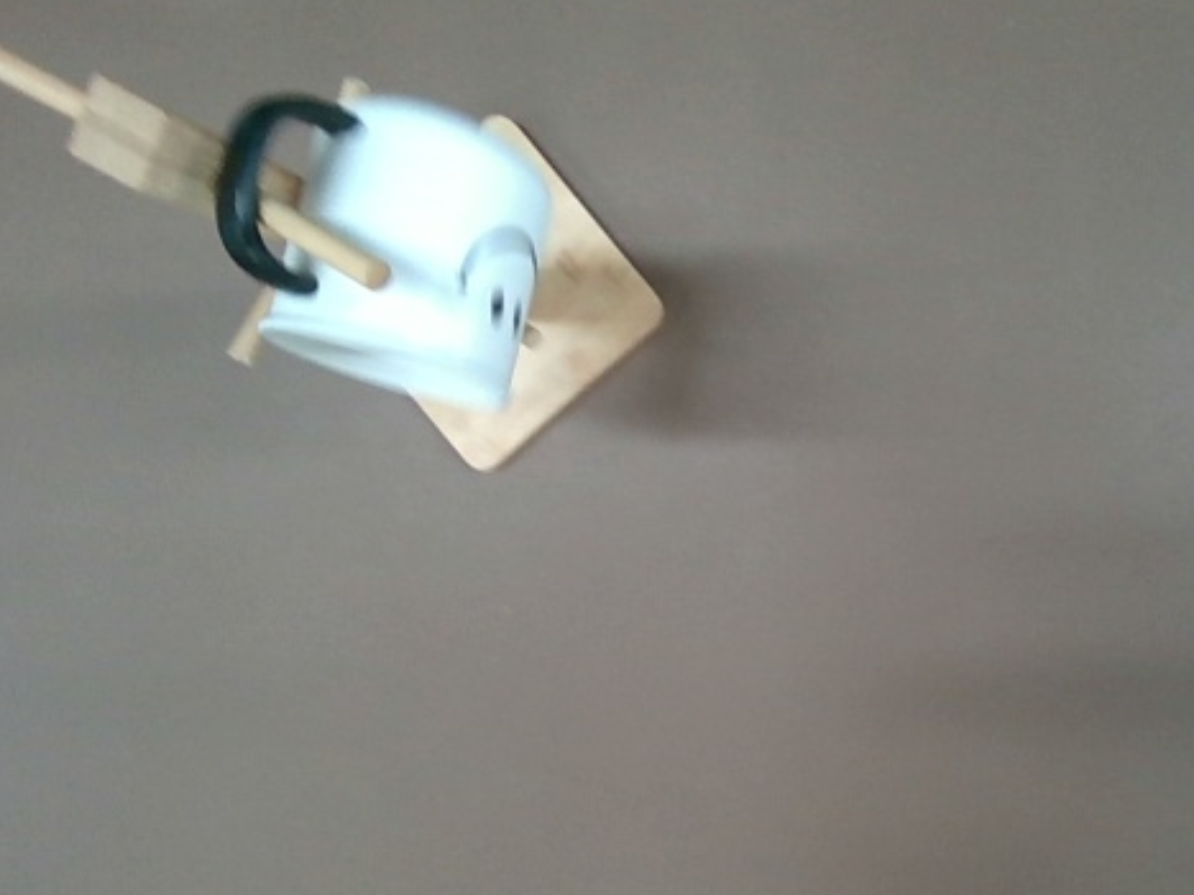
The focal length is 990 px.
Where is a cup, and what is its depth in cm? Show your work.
Location: (410, 182)
Opposite edges: (218, 198), (535, 277)
Span in pixels = √((535 − 218)² + (277 − 198)²) = 327 px
True span ≈ 10.7 cm
Depth = focal length × true span ÷ span in pixels = 990 × 10.7 ÷ 327 = 32.4 cm
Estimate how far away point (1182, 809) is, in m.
0.63
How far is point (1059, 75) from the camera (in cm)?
57.3
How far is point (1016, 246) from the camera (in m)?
0.59
